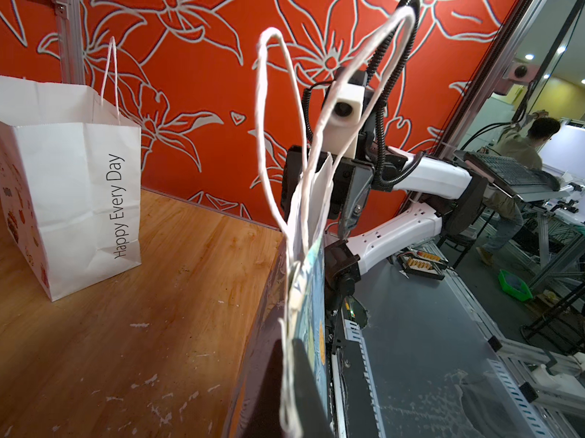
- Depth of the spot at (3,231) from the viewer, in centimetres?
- 46 centimetres
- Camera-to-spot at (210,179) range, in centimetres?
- 79 centimetres
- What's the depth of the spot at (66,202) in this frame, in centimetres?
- 34 centimetres
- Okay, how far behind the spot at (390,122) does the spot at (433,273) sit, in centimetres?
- 13 centimetres
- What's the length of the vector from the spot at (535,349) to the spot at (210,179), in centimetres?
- 101 centimetres
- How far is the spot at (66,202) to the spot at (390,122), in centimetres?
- 72 centimetres
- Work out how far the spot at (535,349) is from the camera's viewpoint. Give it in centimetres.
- 66 centimetres
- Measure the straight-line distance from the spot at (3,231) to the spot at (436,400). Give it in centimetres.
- 88 centimetres
